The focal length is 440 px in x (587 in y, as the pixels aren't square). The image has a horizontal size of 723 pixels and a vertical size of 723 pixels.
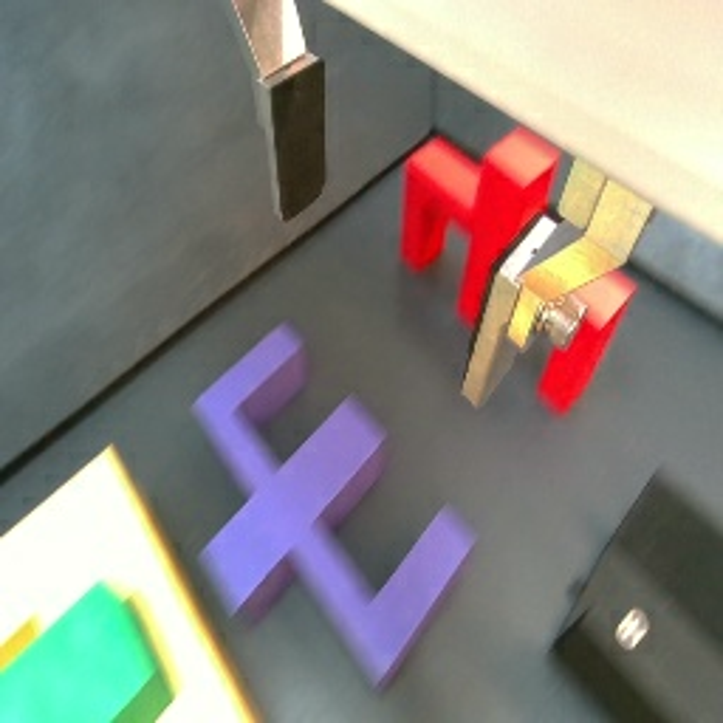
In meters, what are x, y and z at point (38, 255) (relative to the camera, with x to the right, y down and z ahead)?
(-0.198, -0.051, 0.275)

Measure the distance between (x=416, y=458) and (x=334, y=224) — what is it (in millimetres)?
181

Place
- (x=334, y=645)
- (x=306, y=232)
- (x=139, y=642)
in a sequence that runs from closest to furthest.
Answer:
(x=139, y=642)
(x=334, y=645)
(x=306, y=232)

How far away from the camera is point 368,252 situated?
14.39 inches

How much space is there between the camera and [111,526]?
0.662 ft

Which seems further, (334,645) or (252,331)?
(252,331)

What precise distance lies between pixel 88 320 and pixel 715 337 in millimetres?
436

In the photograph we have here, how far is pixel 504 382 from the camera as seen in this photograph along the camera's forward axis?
301mm

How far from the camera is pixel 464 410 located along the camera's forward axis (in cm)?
29.1

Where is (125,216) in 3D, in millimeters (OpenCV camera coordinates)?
(-155, -76, 299)

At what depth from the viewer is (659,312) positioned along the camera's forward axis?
32.7cm

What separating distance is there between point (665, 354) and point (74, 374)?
0.403 metres

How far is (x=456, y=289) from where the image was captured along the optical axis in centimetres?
34.4

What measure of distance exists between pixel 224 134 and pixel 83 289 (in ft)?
0.428

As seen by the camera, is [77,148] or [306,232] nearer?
[77,148]

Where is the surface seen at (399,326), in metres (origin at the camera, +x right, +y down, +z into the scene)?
(0.034, -0.021, 0.327)

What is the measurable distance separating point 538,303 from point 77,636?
6.78 inches

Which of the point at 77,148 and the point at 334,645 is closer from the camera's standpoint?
the point at 334,645

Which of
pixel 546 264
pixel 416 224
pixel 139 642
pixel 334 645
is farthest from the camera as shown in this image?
pixel 416 224

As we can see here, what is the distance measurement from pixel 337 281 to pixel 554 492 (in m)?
0.192

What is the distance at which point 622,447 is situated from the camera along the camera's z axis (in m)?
0.276

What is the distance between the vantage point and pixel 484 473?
270 mm

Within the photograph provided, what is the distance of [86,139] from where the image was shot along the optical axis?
11.27 inches
